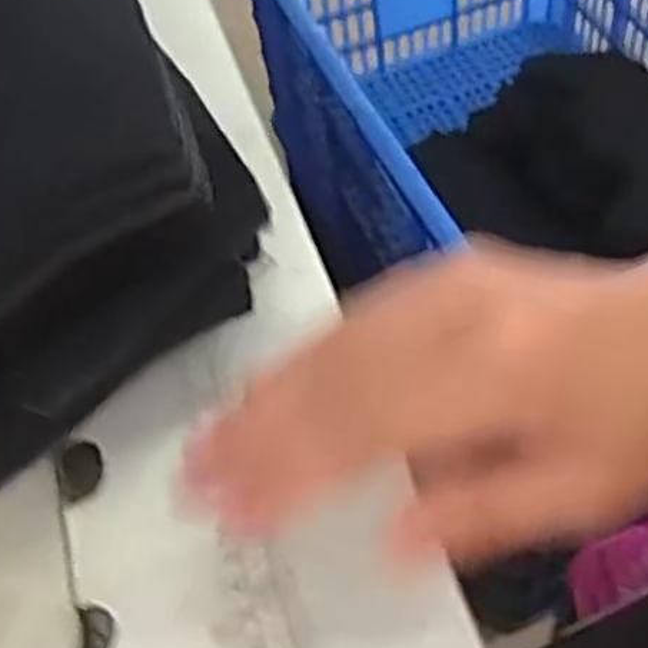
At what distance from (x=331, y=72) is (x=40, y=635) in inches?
20.62

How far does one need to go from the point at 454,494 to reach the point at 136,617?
5.20 inches

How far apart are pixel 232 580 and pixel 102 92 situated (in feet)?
0.557

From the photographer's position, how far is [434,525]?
23.2cm

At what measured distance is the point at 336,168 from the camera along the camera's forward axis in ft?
2.802

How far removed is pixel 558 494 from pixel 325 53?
57.2 centimetres

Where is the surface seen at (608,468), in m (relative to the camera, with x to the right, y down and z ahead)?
(0.072, 0.036, 0.238)

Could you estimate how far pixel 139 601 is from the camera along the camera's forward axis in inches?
12.45

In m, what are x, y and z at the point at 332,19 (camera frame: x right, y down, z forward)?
(0.009, -0.341, 1.016)

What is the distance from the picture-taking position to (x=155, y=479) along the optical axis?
0.338 metres

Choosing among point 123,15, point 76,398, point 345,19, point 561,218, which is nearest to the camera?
point 76,398

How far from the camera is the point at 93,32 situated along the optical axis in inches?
13.78

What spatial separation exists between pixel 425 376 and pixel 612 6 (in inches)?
35.11

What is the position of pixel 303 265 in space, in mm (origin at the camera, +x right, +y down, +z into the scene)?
(-8, -24, 382)

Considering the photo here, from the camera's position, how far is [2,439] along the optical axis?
291 millimetres

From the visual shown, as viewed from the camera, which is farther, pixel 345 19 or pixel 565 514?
pixel 345 19

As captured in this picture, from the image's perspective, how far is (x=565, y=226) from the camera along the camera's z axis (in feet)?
2.550

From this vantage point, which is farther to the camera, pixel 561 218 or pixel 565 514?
pixel 561 218

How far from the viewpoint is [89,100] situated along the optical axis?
1.076ft

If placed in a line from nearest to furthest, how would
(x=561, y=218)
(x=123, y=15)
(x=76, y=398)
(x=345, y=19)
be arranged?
(x=76, y=398), (x=123, y=15), (x=561, y=218), (x=345, y=19)

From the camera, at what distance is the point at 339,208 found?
0.875 meters

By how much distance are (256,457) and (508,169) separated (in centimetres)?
60.7

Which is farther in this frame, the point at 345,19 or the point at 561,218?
the point at 345,19
